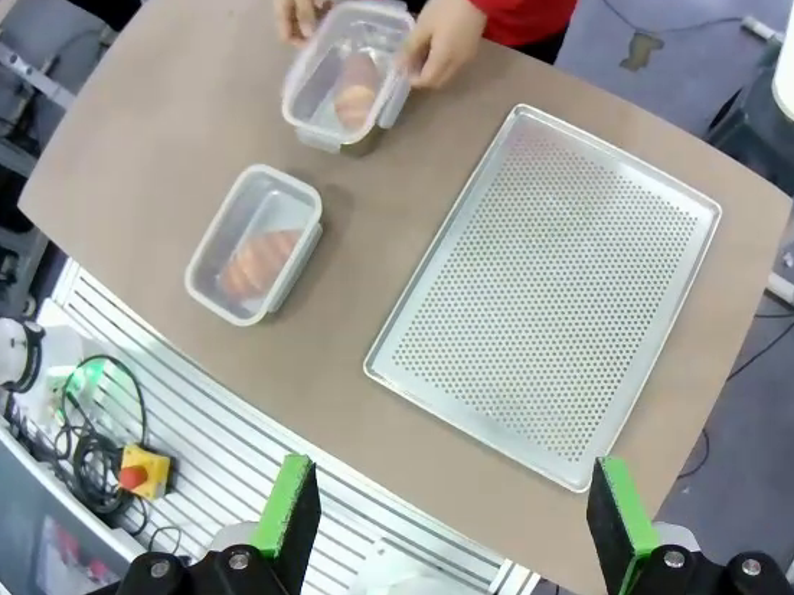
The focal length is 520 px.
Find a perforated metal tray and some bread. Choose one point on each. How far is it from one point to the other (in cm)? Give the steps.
Perforated metal tray: at (528, 327), depth ≈ 62.2 cm
Bread: at (251, 270), depth ≈ 61.9 cm
Gap across the image ≈ 35.0 cm
Depth gap = 62.2 - 61.9 = 0.3 cm
Total distance = √(gap across the image² + depth gap²) = √(35.0² + 0.3²) = 35.0 cm
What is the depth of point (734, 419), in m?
1.42
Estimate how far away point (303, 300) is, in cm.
65.3
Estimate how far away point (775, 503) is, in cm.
136.4
